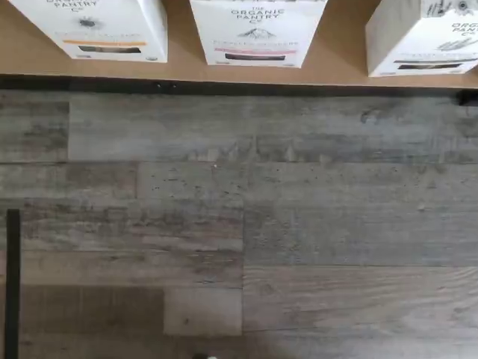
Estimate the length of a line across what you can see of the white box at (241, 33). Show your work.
Actual size ≈ 11.7 cm
Edges: (199, 33), (314, 33)
Apparent size = 314 - 199 = 115 px
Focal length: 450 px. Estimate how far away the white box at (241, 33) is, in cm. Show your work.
Depth = focal length · actual size / apparent size = 450 · 11.7 / 115 = 45.8 cm
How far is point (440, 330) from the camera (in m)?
0.618
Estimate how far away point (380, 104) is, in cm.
64.2
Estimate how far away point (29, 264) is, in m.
0.625
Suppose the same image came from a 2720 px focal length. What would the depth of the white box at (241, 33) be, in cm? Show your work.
Depth = focal length · actual size / apparent size = 2720 · 11.7 / 115 = 276.7 cm
